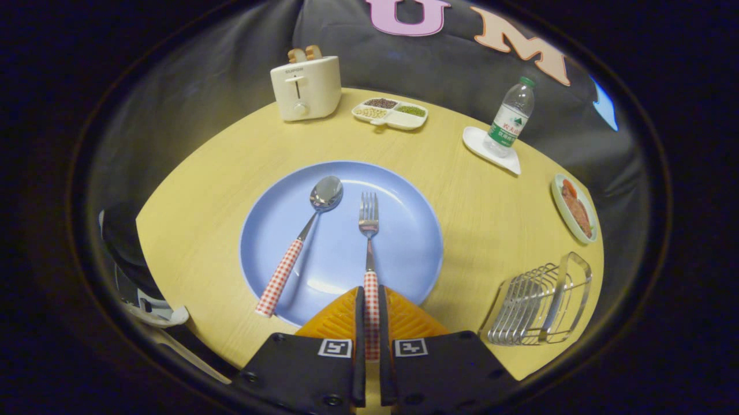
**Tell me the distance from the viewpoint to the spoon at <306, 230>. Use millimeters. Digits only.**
189

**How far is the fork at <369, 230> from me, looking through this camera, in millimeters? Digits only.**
201

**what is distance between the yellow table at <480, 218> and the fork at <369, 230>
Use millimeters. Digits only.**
158

